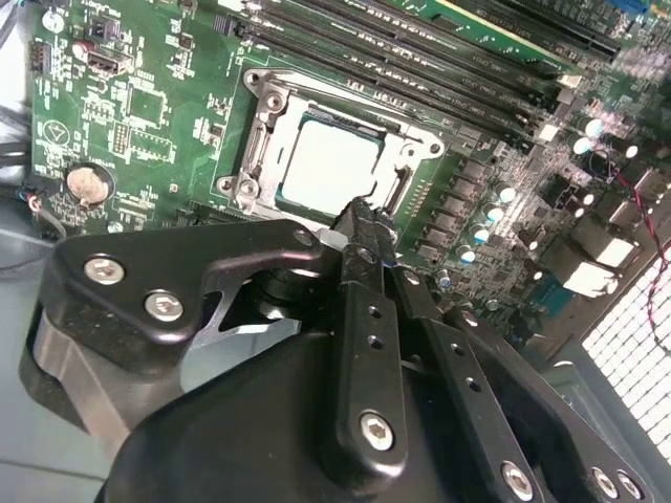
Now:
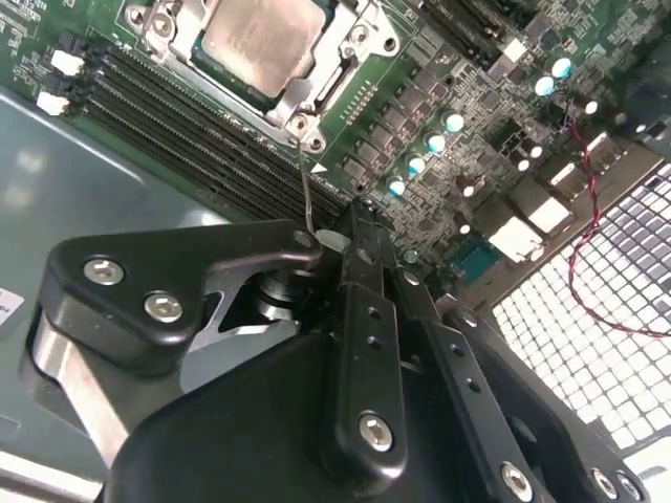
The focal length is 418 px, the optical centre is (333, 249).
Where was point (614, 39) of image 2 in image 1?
[637, 87]
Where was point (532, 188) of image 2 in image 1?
[591, 228]
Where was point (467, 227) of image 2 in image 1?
[540, 273]
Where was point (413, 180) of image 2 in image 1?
[480, 245]
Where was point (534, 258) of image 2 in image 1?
[610, 291]
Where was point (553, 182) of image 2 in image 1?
[610, 221]
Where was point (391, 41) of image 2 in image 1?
[435, 145]
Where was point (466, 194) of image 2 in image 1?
[531, 247]
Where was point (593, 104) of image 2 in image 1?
[633, 148]
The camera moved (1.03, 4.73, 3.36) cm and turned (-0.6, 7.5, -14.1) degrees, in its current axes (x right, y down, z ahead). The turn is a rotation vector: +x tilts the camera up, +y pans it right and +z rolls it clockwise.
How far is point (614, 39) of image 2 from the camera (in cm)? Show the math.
In image 1: (637, 87)
Lens distortion: small
Corrected for the turn = (637, 87) rotated by (0.6, -7.5, 14.1) degrees = (589, 162)
Disparity in y = 162 − 39 = 123 px
Pixels from centre = 162 − 249 = -87 px
Depth = (focal length × move down − pixels from centre × move ahead) / disparity = (418 × 4.73 − (-87) × 3.36) / 123 = (1977.14 − (-292.32)) / 123 = 2269.46 / 123 = 18.5 cm
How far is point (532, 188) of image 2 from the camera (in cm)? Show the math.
In image 1: (591, 228)
Lens distortion: small
Corrected for the turn = (591, 228) rotated by (0.6, -7.5, 14.1) degrees = (519, 278)
Disparity in y = 278 − 188 = 90 px
Pixels from centre = 278 − 249 = 29 px
Depth = (focal length × move down − pixels from centre × move ahead) / disparity = (418 × 4.73 − 29 × 3.36) / 90 = (1977.14 − 97.44) / 90 = 1879.7 / 90 = 20.9 cm
